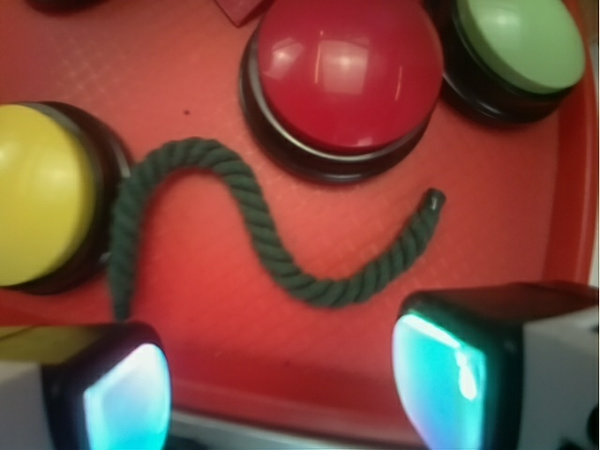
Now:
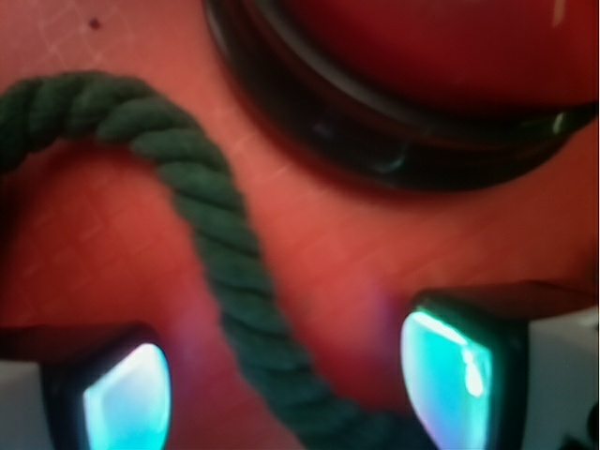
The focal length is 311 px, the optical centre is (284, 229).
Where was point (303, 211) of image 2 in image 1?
[289, 194]
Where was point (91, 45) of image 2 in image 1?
[186, 122]
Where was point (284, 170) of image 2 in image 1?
[280, 175]
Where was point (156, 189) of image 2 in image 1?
[222, 188]
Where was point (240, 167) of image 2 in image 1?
[259, 176]
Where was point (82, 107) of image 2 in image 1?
[194, 154]
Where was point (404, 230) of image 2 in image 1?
[338, 199]
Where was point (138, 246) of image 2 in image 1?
[215, 214]
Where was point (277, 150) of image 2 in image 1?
[276, 167]
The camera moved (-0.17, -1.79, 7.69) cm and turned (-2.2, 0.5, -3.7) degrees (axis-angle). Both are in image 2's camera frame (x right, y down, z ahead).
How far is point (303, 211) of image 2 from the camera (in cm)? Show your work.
Same point in image 1: (289, 194)
Lens distortion: small
Corrected for the turn = (289, 194) rotated by (2.2, -0.5, 3.7) degrees = (289, 182)
Disparity in y = 182 - 211 = -29 px
Pixels from centre = 182 - 229 = -47 px
Depth = (focal length * move down - pixels from centre * move ahead) / disparity = (311 * (-1.79) - (-47) * 7.69) / (-29) = (-556.69 - (-361.43)) / (-29) = -195.26 / (-29) = 6.7 cm
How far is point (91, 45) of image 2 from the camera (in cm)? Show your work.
Same point in image 1: (186, 122)
Lens distortion: too large to triangulate
Depth ≈ 6.3 cm
